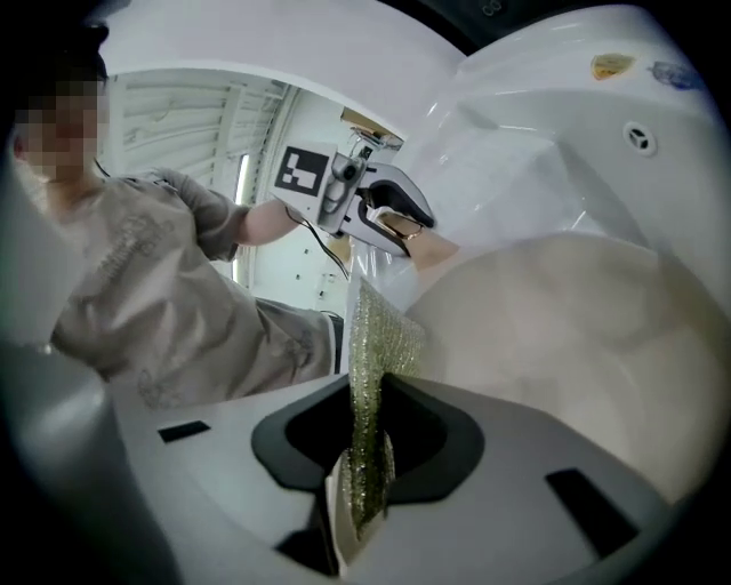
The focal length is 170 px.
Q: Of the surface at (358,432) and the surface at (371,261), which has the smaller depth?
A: surface at (358,432)
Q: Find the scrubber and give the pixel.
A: (371,342)
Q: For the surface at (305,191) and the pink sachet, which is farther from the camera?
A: can't see any pink sachet
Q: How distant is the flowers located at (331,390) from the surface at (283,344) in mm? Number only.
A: no flowers in view
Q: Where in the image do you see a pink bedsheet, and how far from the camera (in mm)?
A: no pink bedsheet visible
